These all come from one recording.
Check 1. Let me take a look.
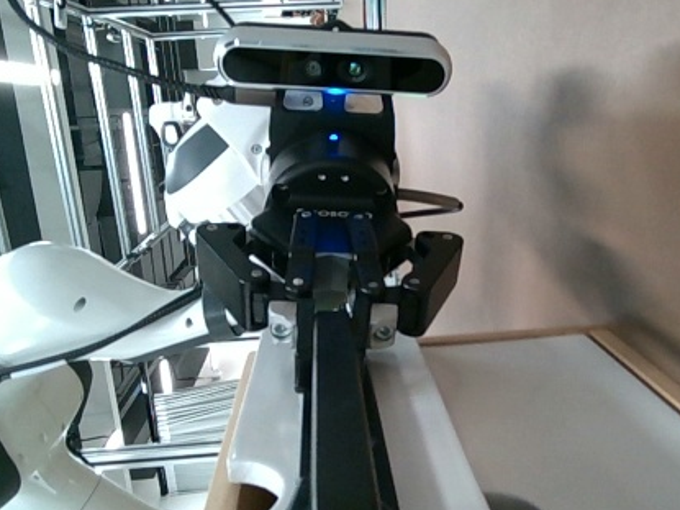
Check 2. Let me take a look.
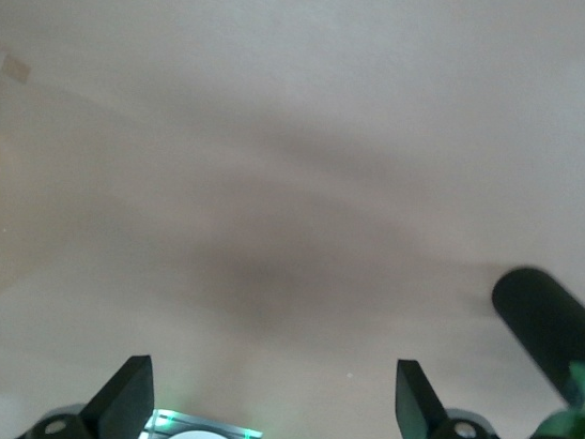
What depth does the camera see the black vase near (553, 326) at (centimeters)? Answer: 49 centimetres.
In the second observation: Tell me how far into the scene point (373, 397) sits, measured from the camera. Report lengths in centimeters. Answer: 69 centimetres.
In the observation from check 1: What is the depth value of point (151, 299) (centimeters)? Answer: 55 centimetres.
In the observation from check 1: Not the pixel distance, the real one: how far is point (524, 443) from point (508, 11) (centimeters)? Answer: 39 centimetres.
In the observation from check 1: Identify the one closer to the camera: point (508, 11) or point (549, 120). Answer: Point (549, 120).
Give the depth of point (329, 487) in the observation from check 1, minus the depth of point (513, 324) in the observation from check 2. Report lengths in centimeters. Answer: -43 centimetres.
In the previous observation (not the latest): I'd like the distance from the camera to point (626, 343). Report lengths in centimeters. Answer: 33 centimetres.
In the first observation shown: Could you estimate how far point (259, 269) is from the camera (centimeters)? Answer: 25 centimetres.
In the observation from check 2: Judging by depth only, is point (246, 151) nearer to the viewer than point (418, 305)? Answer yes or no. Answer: Yes.
